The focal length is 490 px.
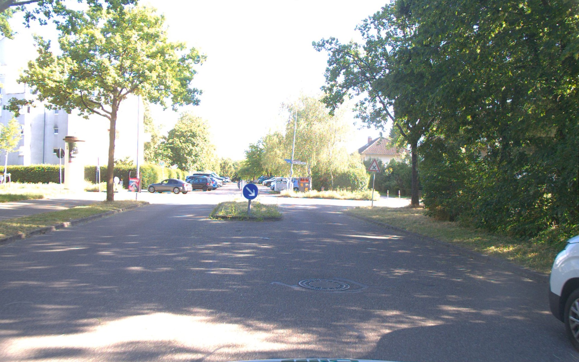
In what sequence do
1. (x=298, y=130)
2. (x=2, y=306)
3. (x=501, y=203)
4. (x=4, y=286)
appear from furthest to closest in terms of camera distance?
(x=298, y=130), (x=501, y=203), (x=4, y=286), (x=2, y=306)

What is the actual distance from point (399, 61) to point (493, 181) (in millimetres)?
4081

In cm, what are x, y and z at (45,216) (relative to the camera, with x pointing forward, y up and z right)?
(1738, -131, -886)

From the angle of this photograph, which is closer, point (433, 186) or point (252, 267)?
point (252, 267)

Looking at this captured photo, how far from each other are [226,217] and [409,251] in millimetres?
8240

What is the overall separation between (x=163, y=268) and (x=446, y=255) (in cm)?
615

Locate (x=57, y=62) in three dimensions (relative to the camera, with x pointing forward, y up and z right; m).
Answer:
(21.50, 4.87, -10.47)

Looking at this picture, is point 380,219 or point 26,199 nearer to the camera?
point 380,219

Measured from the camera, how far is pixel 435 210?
18.5 m

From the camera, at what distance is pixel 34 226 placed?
14180 mm

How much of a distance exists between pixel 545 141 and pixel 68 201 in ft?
77.7

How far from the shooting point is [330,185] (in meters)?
53.8

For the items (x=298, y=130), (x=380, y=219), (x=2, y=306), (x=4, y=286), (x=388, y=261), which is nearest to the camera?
(x=2, y=306)

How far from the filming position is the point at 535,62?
12567 millimetres

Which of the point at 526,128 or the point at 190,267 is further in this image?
the point at 526,128

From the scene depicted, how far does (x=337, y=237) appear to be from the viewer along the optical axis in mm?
13115

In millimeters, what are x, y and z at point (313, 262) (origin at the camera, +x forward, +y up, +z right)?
(9148, -1512, 365)

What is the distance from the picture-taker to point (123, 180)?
5724 cm

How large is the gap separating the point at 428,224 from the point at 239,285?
10.8 metres

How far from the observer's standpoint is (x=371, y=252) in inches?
423

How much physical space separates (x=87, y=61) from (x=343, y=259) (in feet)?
66.3

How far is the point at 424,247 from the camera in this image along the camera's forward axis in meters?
12.2

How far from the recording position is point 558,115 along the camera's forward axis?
35.7ft
